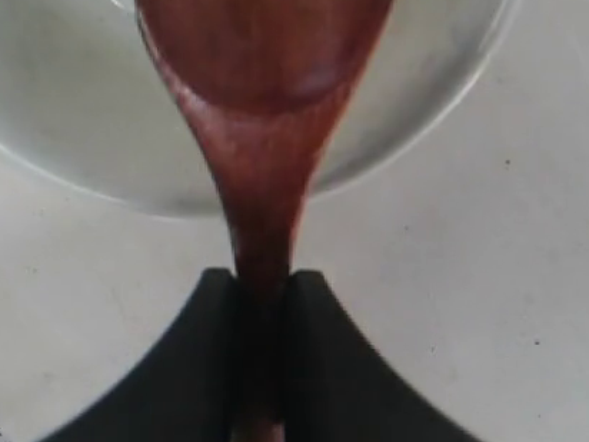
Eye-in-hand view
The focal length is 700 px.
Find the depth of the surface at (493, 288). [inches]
~8.4 in

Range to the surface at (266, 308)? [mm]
~104 mm

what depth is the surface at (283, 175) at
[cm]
~10.7 cm

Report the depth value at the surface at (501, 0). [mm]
~131 mm

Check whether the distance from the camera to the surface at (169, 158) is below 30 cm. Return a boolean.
True

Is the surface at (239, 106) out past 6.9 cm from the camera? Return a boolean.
True

